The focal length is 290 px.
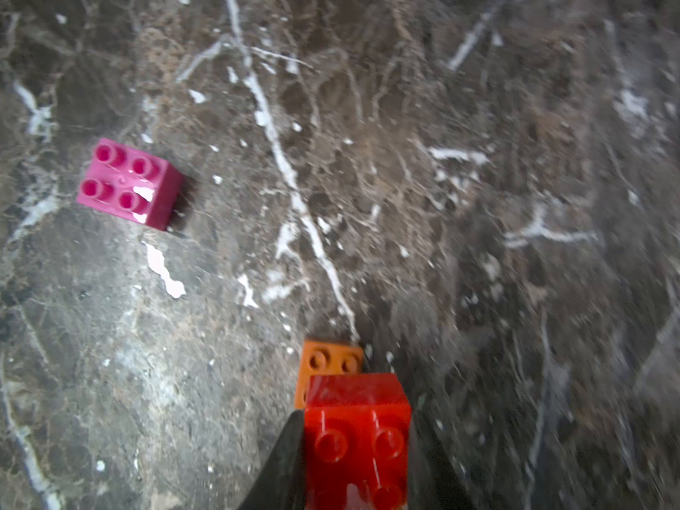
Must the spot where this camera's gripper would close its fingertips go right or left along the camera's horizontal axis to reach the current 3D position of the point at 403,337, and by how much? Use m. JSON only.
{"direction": "right", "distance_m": 0.034}

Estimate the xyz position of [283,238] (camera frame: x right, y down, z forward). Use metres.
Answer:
(-0.032, -0.009, 0.167)

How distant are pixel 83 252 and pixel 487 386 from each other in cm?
24.2

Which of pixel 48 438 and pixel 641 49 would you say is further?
pixel 641 49

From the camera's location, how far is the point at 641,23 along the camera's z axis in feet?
0.687

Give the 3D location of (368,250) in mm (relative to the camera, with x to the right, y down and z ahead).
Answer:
(18, -2, 173)

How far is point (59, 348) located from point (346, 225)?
161 mm

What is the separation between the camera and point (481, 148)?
7.33 inches

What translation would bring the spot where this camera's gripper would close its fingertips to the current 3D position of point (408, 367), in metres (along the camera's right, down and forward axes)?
(0.037, 0.011, 0.077)

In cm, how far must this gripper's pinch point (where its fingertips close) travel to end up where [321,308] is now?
7.8

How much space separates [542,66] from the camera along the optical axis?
196 millimetres

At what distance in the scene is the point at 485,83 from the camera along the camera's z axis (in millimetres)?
190

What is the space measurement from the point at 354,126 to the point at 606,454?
262mm

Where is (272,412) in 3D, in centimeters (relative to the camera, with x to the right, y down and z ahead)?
(-3.7, 8.3, 16.0)

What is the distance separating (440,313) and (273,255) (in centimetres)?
10.6

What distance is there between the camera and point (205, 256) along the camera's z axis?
16.2 cm

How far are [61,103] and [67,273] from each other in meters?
0.084

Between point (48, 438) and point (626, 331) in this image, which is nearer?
point (48, 438)

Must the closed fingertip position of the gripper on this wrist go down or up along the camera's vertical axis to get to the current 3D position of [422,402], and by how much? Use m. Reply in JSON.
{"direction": "down", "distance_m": 0.031}

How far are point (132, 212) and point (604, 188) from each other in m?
0.291

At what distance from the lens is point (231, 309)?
162 millimetres

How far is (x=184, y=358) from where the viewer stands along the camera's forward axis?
157mm

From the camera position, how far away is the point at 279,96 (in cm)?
17.3

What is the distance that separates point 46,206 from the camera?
0.155 metres
